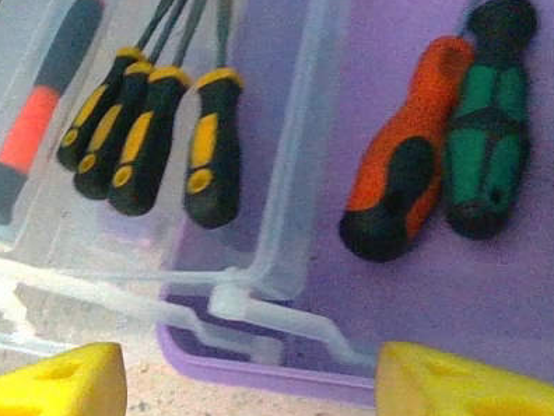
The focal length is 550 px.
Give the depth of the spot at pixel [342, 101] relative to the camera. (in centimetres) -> Approximately 26.7 centimetres
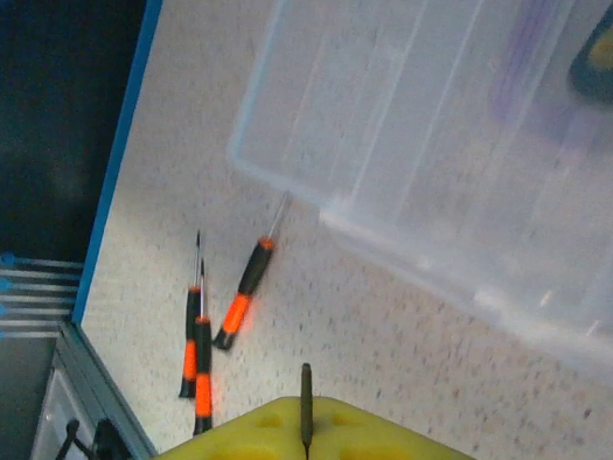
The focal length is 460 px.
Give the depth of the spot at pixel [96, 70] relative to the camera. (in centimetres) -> Approximately 59.1 centimetres
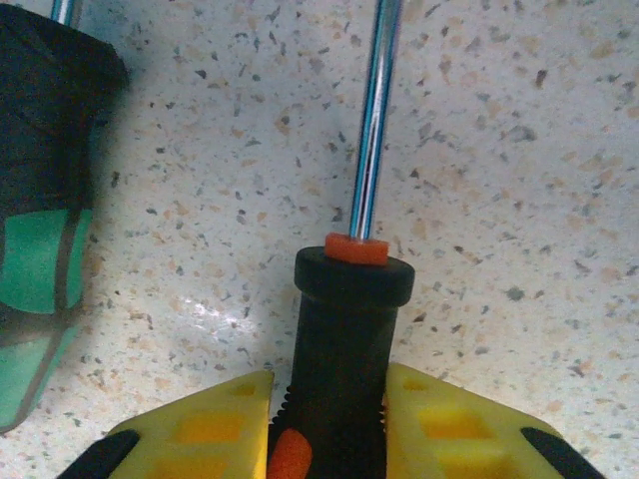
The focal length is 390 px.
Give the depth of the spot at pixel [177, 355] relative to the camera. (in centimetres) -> Approximately 10.7 centimetres
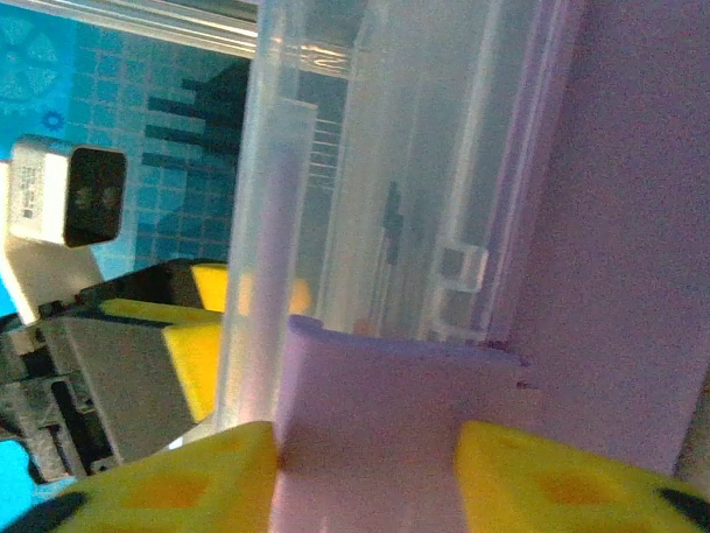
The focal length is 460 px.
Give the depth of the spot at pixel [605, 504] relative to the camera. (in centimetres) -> Approximately 6.0 centimetres
